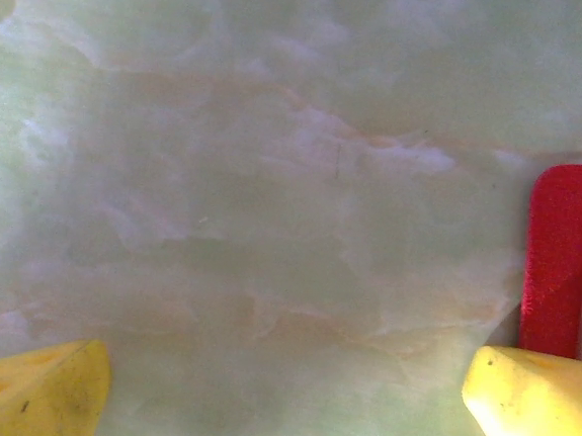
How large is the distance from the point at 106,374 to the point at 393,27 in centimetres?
10.2

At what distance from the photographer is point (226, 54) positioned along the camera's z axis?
0.086 metres

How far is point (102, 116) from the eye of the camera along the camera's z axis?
89mm

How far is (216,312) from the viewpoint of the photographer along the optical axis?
0.093 metres

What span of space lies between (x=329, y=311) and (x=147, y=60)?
0.228 feet

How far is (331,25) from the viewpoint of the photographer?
8.4 centimetres

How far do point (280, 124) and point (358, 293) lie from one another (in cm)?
4.2

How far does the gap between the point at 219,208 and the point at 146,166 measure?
0.76 inches

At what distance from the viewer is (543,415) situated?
69 mm

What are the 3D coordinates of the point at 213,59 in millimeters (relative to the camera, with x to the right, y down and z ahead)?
(-17, -35, 86)

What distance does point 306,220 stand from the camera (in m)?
0.089

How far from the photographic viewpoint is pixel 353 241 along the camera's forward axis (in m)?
0.089

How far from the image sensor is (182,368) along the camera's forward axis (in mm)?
96

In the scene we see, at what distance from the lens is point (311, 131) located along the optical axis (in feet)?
0.284

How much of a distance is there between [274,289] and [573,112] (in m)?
0.075

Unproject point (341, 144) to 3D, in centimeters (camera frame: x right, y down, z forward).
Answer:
(1.1, -1.6, 8.7)

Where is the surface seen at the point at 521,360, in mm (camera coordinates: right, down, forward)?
(45, 28, 78)

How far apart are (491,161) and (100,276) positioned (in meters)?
0.093
